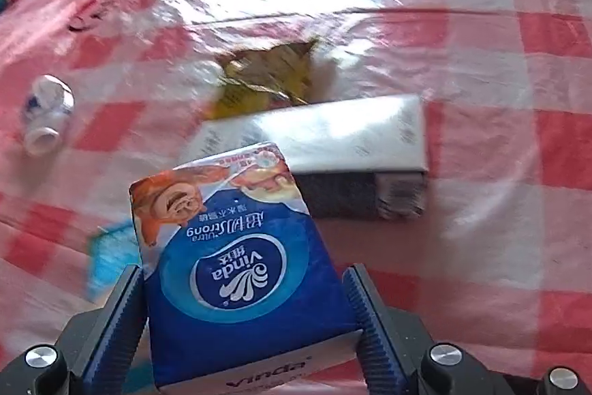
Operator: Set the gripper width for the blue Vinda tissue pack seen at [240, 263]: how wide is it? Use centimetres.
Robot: Measured across, the blue Vinda tissue pack seen at [240, 263] comes to 5.1cm.
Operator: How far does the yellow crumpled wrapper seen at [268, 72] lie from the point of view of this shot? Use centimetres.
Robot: The yellow crumpled wrapper seen at [268, 72] sits 26.6cm from the camera.
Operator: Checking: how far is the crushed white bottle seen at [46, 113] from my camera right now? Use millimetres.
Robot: The crushed white bottle seen at [46, 113] sits 355mm from the camera.
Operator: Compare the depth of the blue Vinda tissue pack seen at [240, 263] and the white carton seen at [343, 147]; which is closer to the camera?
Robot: Comparing the blue Vinda tissue pack seen at [240, 263] and the white carton seen at [343, 147], the smaller distance from the camera belongs to the blue Vinda tissue pack.
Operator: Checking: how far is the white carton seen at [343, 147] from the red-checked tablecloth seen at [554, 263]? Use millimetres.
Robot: The white carton seen at [343, 147] and the red-checked tablecloth seen at [554, 263] are 115mm apart.
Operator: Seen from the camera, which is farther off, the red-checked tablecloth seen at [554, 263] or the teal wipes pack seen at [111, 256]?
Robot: Of the red-checked tablecloth seen at [554, 263] and the teal wipes pack seen at [111, 256], the more remote from the camera is the teal wipes pack.
